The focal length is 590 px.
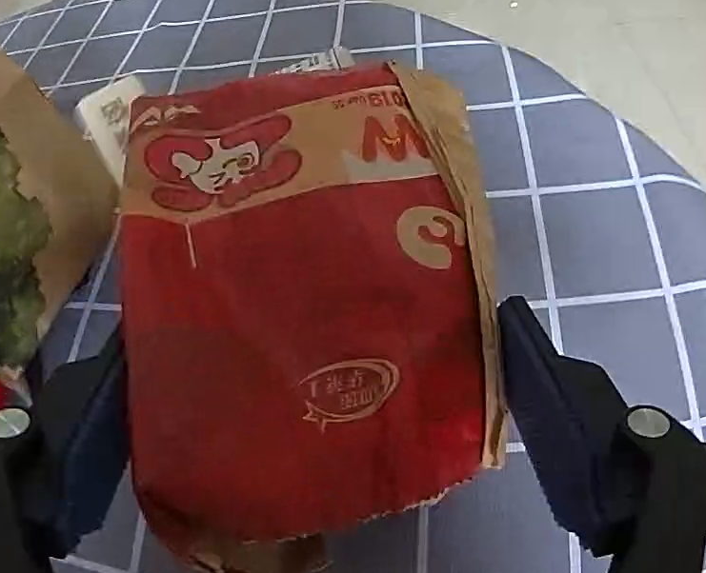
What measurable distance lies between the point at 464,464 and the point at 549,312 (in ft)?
0.187

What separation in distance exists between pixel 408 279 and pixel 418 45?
131 mm

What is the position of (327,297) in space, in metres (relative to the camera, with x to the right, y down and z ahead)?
(-0.004, 0.002, 0.096)

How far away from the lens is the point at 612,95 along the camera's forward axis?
1.115 m

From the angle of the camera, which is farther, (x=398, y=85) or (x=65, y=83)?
(x=65, y=83)

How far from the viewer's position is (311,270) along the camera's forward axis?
9.7 cm

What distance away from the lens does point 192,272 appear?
3.78 inches

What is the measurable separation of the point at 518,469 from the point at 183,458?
2.72 inches

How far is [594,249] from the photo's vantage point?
5.64 inches

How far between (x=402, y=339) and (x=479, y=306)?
15mm

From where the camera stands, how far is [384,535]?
0.376ft

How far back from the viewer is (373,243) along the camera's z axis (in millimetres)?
100

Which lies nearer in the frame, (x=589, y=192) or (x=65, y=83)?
(x=589, y=192)

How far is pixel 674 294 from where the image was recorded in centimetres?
13.2

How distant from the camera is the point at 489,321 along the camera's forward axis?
0.098m

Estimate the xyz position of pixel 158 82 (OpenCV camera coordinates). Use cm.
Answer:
(-7.6, -7.8, 21.0)

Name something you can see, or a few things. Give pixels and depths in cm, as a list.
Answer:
- red paper bag (309, 295): 9.6 cm

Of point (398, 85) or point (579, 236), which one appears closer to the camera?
point (398, 85)
